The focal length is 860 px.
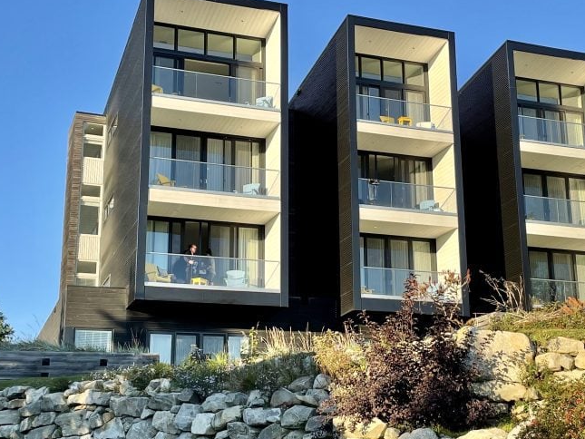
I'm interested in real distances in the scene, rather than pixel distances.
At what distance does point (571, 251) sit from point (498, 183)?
370cm

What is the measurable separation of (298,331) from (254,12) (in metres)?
10.2

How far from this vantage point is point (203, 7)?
27.1m

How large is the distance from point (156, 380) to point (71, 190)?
17.2 metres

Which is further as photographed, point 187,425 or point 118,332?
point 118,332

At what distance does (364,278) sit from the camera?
25.9 m

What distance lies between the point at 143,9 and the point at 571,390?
785 inches

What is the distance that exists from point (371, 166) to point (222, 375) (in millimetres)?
13480

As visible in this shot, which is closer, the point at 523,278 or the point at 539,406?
the point at 539,406

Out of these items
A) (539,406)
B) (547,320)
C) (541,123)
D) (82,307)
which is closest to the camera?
(539,406)

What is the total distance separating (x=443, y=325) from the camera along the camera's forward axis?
1378cm

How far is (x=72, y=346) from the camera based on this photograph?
22.3 metres

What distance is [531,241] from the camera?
28684 mm

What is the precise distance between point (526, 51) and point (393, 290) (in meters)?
10.1

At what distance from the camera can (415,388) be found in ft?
43.2

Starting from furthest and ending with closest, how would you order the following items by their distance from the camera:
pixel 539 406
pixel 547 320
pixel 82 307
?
pixel 82 307
pixel 547 320
pixel 539 406

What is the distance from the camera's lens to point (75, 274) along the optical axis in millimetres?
32164

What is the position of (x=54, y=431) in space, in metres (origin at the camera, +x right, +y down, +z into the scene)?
(-4.69, 4.19, 17.31)

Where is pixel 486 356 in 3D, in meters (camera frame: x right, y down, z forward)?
(3.10, 2.19, 13.54)

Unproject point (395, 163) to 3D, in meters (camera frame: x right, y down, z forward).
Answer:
(3.53, -1.90, 29.08)

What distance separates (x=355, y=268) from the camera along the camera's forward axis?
2571 centimetres

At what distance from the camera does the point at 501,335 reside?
13.6 meters

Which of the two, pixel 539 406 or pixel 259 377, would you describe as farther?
pixel 259 377
